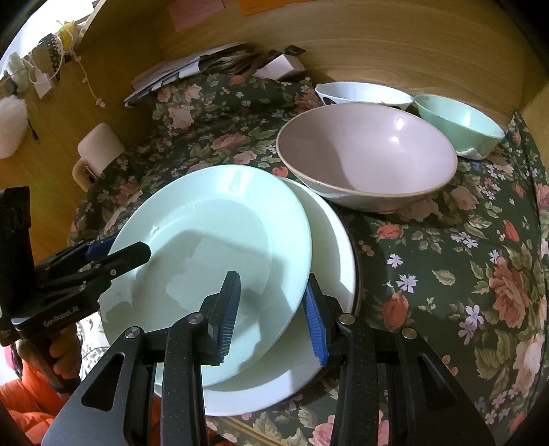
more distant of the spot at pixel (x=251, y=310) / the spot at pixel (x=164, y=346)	the spot at pixel (x=251, y=310)
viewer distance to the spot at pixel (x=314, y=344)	7.8 centimetres
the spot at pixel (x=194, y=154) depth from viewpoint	32.6 centimetres
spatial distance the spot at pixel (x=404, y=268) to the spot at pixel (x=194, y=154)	33.4 centimetres
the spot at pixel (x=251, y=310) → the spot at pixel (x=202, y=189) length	12.3 centimetres
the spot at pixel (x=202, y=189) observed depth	19.0 centimetres
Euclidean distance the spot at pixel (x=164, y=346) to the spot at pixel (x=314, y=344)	6.0 centimetres
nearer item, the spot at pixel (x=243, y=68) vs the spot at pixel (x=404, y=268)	the spot at pixel (x=404, y=268)
